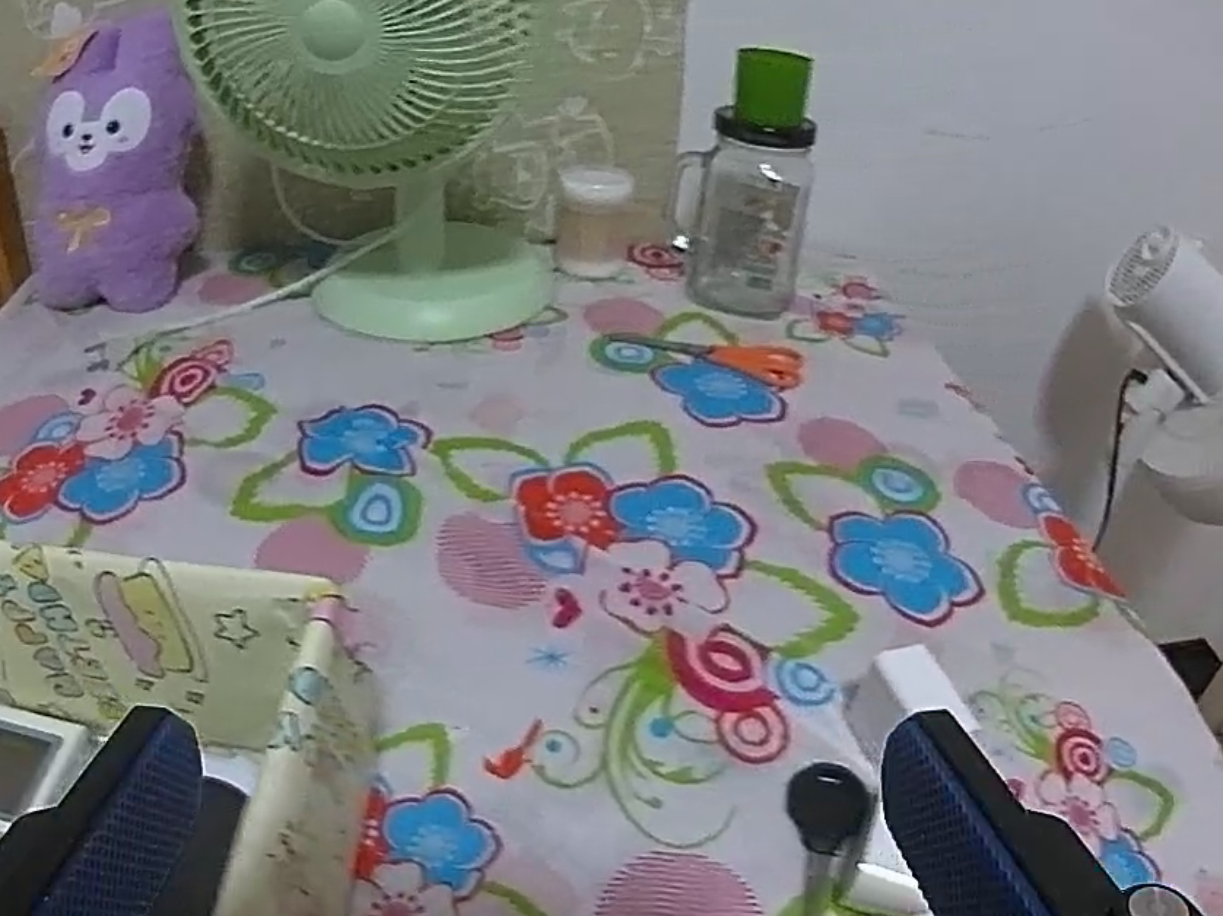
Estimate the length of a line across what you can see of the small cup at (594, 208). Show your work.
Real span ≈ 8.4 cm
Edges: (590, 279), (597, 168)
Span in the image = sqrt((597 - 590)^2 + (279 - 168)^2) = 111 px
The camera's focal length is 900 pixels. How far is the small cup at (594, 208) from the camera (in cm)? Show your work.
Depth = focal length * real span / span in the image = 900 * 8.4 / 111 = 68.1 cm
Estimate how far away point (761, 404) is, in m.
0.521
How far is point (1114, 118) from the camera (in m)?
0.673
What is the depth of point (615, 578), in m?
0.398
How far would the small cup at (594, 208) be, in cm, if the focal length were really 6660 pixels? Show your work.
Depth = focal length * real span / span in the image = 6660 * 8.4 / 111 = 504.0 cm
